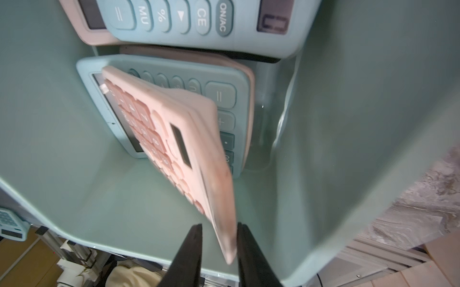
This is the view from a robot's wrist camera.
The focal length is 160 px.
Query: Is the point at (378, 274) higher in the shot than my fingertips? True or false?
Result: false
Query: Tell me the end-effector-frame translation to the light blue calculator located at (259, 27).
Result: right: 2.1 cm, up: 10.1 cm, forward: 4.5 cm
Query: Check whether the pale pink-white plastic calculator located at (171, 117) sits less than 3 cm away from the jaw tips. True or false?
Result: false
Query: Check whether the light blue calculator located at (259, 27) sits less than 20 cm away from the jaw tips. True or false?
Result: true
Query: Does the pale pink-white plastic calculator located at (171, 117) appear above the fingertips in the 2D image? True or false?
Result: true
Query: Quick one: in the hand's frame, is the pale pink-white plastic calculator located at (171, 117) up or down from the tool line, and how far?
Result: up: 6.2 cm
